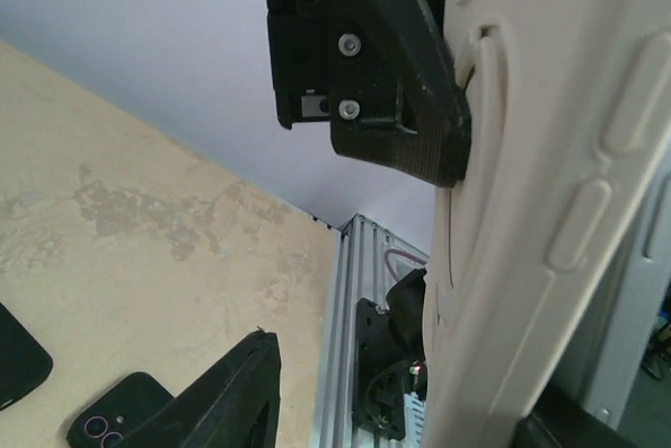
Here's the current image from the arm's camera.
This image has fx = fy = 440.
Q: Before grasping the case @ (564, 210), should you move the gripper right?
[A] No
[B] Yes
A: [B]
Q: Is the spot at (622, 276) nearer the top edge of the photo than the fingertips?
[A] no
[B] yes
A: [B]
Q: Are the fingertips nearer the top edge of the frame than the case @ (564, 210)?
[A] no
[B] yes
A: [A]
